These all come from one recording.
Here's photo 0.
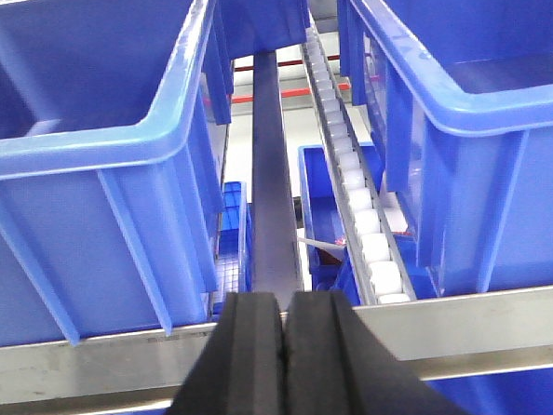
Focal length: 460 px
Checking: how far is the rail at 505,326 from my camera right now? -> ~33.6 cm
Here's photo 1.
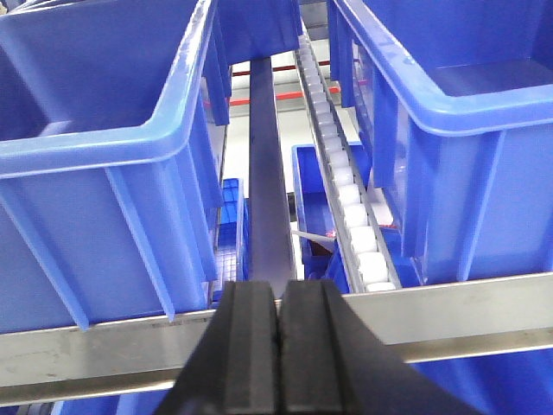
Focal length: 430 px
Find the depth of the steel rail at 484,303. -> ~33.3 cm
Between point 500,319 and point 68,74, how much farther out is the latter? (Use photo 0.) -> ~30.0 cm
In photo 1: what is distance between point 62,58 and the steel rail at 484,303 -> ~61.4 cm
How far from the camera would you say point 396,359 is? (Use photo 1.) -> ~7.8 cm
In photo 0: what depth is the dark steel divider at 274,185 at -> ~44.7 cm
